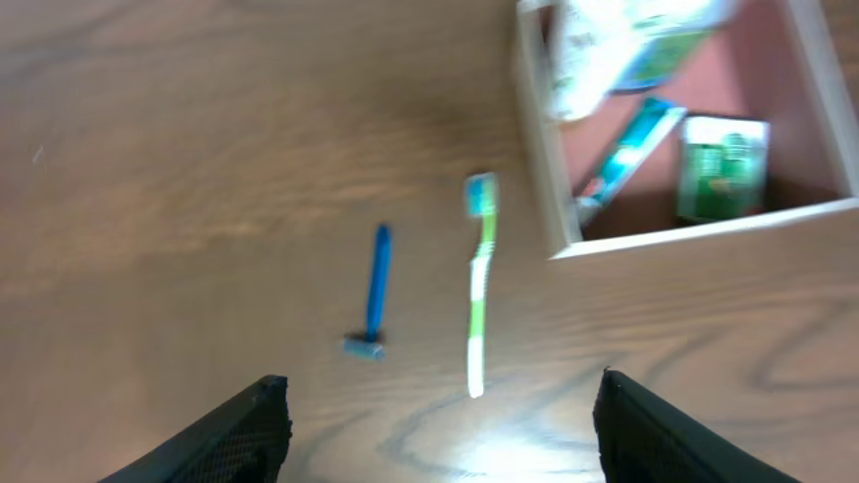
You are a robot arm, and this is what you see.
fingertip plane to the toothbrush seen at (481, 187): 31 centimetres
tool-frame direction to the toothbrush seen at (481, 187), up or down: Down
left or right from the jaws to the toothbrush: Right
